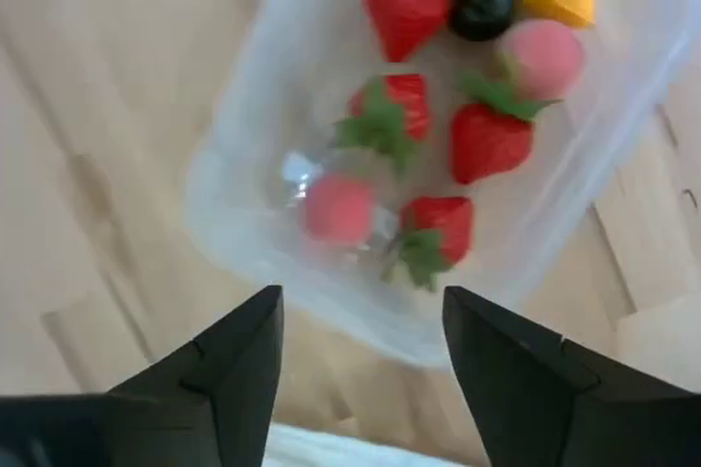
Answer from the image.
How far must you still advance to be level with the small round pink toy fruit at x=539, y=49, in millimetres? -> 71 millimeters
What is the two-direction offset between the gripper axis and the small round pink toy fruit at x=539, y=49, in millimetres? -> Right 64 millimeters, up 64 millimeters
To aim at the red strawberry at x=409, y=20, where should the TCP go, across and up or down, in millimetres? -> Right 17 millimeters, up 74 millimeters
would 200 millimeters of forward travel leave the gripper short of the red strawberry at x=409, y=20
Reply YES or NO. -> NO
